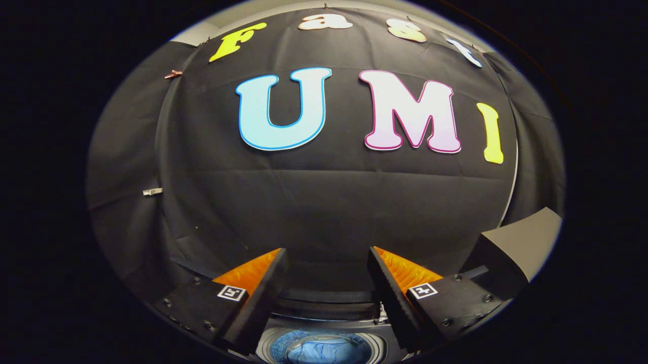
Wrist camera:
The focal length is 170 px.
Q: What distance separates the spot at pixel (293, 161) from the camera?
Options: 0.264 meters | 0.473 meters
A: 0.473 meters
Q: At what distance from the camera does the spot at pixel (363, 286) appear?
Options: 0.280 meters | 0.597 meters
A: 0.597 meters
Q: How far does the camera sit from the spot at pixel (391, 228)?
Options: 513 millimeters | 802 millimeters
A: 513 millimeters
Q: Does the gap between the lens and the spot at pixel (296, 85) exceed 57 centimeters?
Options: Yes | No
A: No
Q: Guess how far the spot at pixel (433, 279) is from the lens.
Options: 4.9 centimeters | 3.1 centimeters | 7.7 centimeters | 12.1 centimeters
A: 7.7 centimeters
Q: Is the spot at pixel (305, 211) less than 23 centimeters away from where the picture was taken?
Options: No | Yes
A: No
